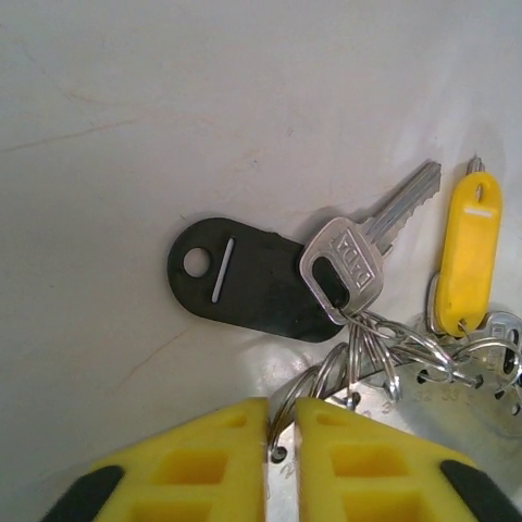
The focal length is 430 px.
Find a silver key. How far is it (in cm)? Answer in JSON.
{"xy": [355, 247], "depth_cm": 10.4}
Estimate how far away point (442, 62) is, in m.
0.11
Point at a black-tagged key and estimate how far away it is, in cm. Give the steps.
Position in the image: (250, 287)
Edge pixels: (246, 326), (268, 232)
Span in the image = sqrt((268 - 246)^2 + (326 - 232)^2) = 97 px
True span ≈ 2.1 cm
Distance = focal length * true span / span in the image = 430 * 2.1 / 97 = 9.3 cm
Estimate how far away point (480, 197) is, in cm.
12.1
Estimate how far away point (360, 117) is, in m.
0.10
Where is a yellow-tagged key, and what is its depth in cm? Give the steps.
Position in the image: (463, 287)
Edge pixels: (456, 336), (482, 164)
Span in the image = sqrt((482 - 456)^2 + (336 - 164)^2) = 174 px
True span ≈ 5.0 cm
Distance = focal length * true span / span in the image = 430 * 5.0 / 174 = 12.4 cm
